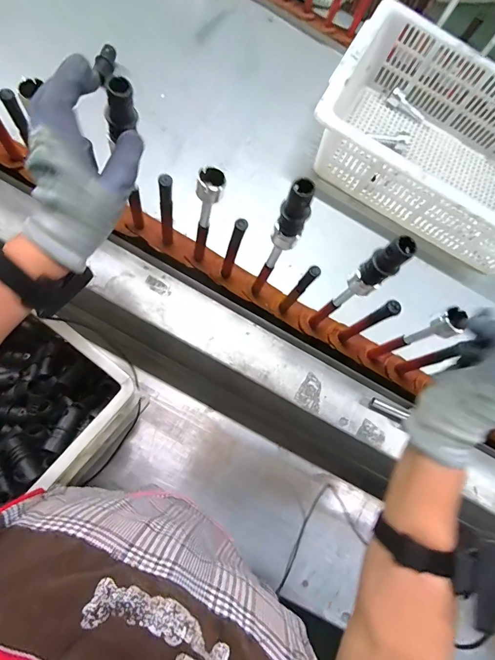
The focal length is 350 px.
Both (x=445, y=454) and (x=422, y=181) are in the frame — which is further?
(x=422, y=181)

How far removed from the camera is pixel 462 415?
294mm

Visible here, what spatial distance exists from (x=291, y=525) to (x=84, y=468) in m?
0.395

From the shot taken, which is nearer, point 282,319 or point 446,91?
point 282,319

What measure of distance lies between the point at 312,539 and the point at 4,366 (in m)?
0.639

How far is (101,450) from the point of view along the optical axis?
2.018 ft

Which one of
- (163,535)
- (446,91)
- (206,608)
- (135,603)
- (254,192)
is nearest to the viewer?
(135,603)

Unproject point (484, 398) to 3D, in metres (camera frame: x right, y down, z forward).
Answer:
(0.194, 0.056, 0.287)

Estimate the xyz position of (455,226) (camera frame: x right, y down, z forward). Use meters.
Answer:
(0.381, -0.189, 0.641)

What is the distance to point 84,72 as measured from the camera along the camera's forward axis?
277mm

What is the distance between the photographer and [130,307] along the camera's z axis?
0.547 metres

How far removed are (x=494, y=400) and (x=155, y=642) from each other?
0.292 metres

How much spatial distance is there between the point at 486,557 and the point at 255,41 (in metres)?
0.942

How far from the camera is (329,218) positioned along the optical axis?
0.630 meters

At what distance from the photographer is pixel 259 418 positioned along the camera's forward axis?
879 millimetres

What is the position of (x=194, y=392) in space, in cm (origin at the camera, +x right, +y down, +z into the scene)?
(-13.4, 15.6, 87.7)

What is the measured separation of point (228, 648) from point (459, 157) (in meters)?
0.957

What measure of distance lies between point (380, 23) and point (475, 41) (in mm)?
215

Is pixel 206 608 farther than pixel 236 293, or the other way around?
pixel 236 293

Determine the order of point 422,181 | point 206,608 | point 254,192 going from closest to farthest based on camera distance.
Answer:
1. point 206,608
2. point 422,181
3. point 254,192

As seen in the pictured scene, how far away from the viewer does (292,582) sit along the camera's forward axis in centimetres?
64.2

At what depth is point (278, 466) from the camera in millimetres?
690

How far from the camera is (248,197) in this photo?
2.156ft
